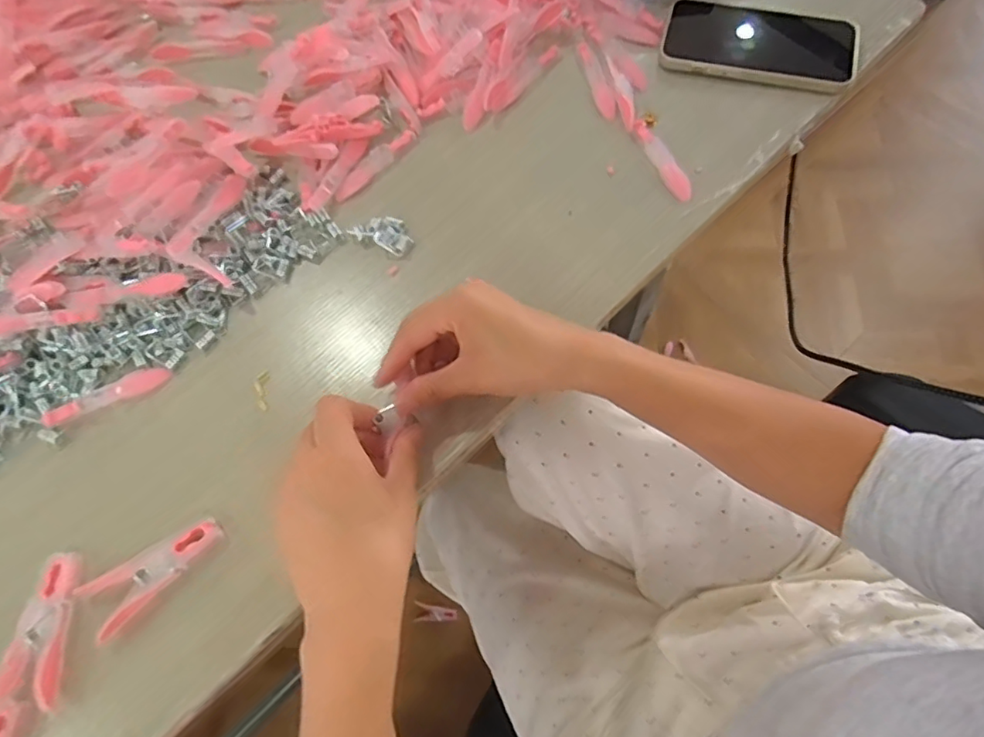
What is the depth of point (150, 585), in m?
0.311
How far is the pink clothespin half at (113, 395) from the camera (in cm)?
36.1
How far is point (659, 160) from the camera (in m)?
0.401
